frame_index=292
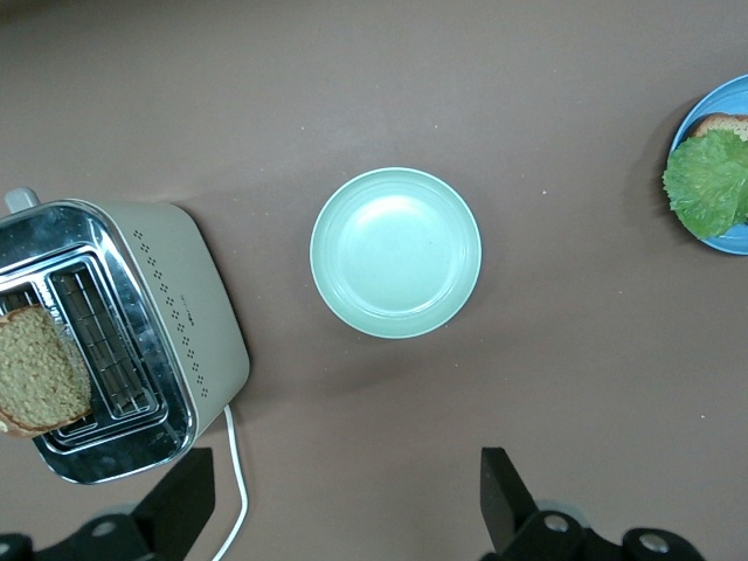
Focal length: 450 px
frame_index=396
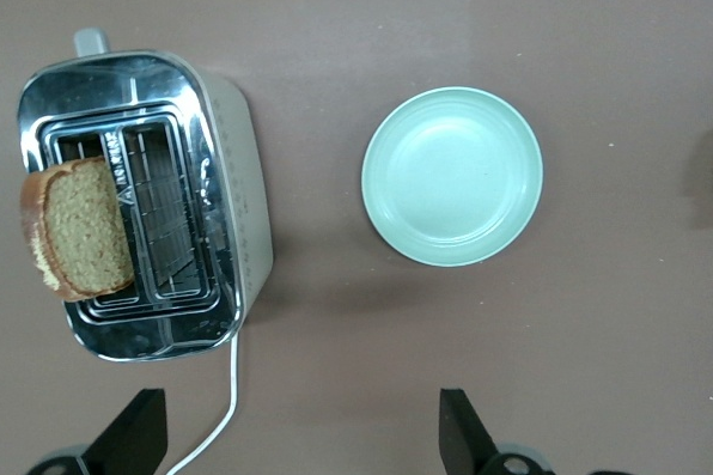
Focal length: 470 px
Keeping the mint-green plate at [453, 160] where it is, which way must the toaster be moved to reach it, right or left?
right
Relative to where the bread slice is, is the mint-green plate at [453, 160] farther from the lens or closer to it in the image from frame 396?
farther
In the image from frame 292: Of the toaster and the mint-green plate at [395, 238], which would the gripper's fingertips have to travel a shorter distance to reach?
the toaster
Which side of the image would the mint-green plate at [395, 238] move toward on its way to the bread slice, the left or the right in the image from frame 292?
left
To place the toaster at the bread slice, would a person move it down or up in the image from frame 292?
down
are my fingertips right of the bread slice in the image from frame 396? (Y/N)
Y
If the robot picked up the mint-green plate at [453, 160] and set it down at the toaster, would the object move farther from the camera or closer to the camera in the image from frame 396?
closer
